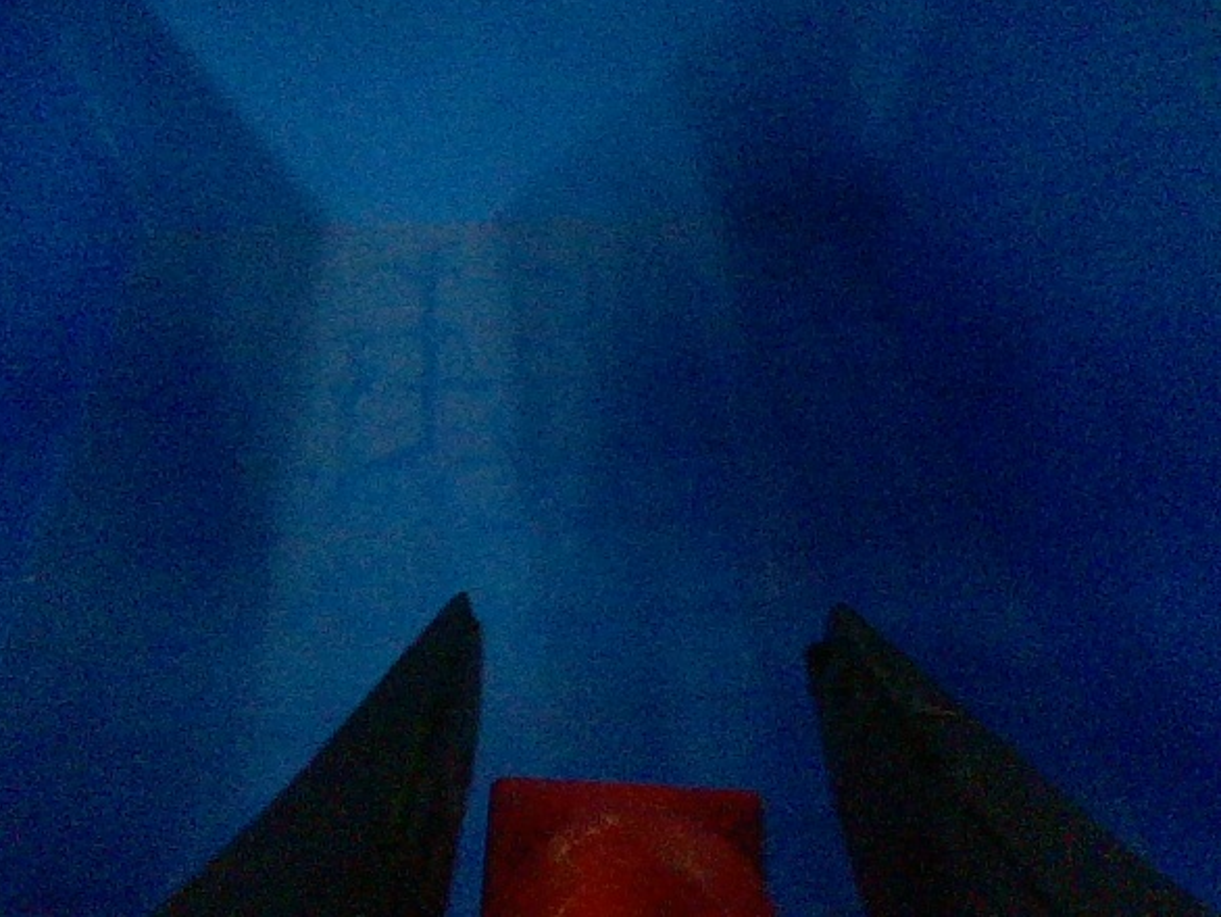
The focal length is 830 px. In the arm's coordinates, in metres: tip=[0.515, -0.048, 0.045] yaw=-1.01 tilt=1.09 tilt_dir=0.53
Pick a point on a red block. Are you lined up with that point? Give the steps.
Red block: pixel (621, 847)
Where the gripper would land if lowered straight down: (570, 799)
Error right in the picture: about -0.005 m (as if seen from straight overhead; perspective puts the point's pixel right of the landing spot)
Error up in the picture: about -0.026 m
Picture right, in the arm's axes = (cos(yaw), sin(yaw)) = (cos(-1.01), sin(-1.01)) = (0.532, -0.847)
Picture up, in the arm's axes = (-sin(yaw), cos(yaw)) = (0.847, 0.532)
Move = error right * picture right + error up * picture up = -0.005 * (0.532, -0.847) + (-0.026) * (0.847, 0.532) = (-0.025, -0.010) m
New position = tip + move = (0.515, -0.048) + (-0.025, -0.010) = (0.490, -0.058) m
Length of the move = sqrt((-0.025)^2 + (-0.010)^2) = 0.027 m
Lined up (within 0.02 m)? 0.027 >= 0.02, so no
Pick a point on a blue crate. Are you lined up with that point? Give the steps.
Blue crate: pixel (511, 228)
Where the gripper would land if lowered straight down: (570, 799)
Error right in the picture: about -0.030 m
Error up in the picture: about 0.230 m
Picture right, in the arm's axes = (cos(yaw), sin(yaw)) = (cos(-1.01), sin(-1.01)) = (0.532, -0.847)
Picture up, in the arm's axes = (-sin(yaw), cos(yaw)) = (0.847, 0.532)
Move = error right * picture right + error up * picture up = -0.030 * (0.532, -0.847) + 0.230 * (0.847, 0.532) = (0.179, 0.148) m
New position = tip + move = (0.515, -0.048) + (0.179, 0.148) = (0.694, 0.100) m
Length of the move = sqrt(0.179^2 + 0.148^2) = 0.232 m
Lined up (within 0.02 m)? 0.232 >= 0.02, so no
